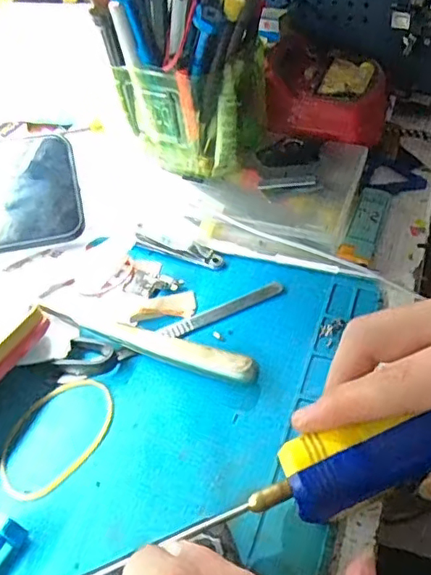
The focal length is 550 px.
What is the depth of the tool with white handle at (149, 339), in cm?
29.7
